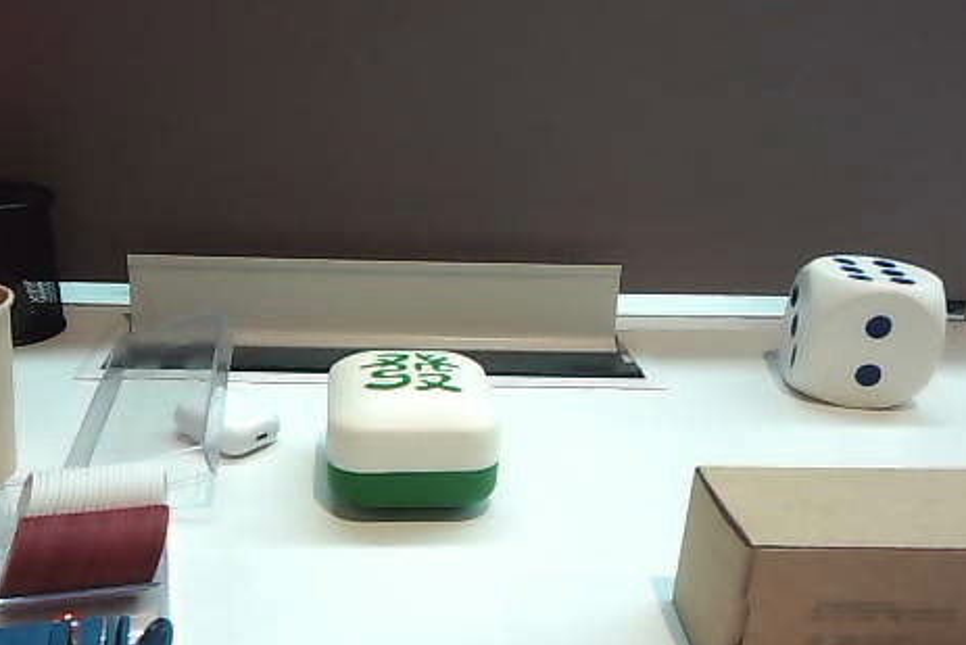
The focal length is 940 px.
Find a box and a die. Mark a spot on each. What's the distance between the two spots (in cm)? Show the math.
Box: pixel (827, 583), depth ≈ 33.9 cm
Die: pixel (864, 318), depth ≈ 58.5 cm
Difference in the image plane ≈ 18.0 cm
Depth difference = 58.5 − 33.9 = 24.6 cm
Straight-line distance = √(difference in the image plane² + depth difference²) = √(18.0² + 24.6²) = 30.5 cm
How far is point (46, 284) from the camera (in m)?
0.683
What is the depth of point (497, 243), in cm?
73.1
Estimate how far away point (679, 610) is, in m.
0.401
